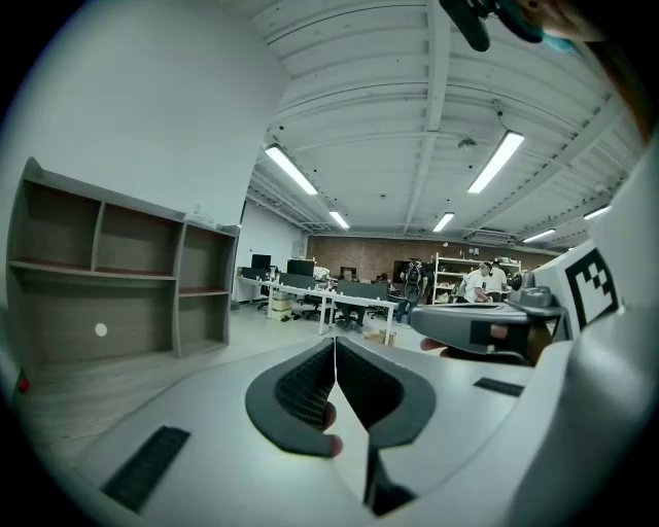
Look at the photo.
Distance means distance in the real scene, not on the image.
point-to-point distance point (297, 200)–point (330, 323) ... 10 ft
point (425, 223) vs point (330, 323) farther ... Point (425, 223)
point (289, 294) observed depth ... 11 ft
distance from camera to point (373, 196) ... 10 ft
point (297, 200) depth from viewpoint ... 12 ft
